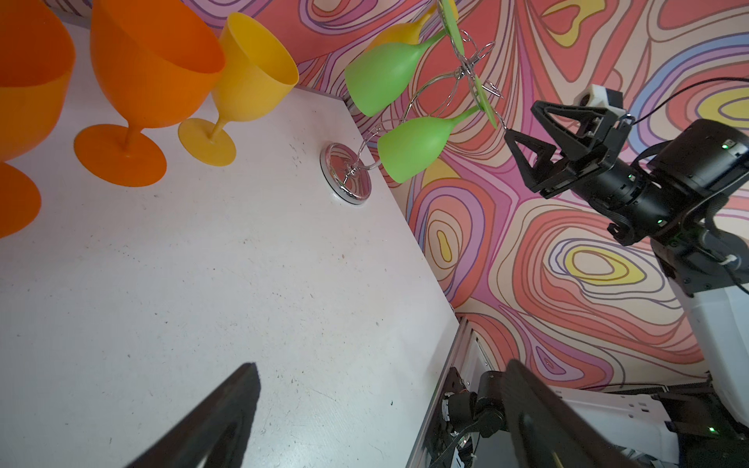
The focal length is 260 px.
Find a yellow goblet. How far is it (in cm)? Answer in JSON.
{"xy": [261, 73], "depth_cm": 27.8}
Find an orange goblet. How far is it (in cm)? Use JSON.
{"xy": [175, 44], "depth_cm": 24.6}
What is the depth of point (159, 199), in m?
0.31
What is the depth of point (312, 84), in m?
0.69
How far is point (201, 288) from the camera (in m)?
0.30
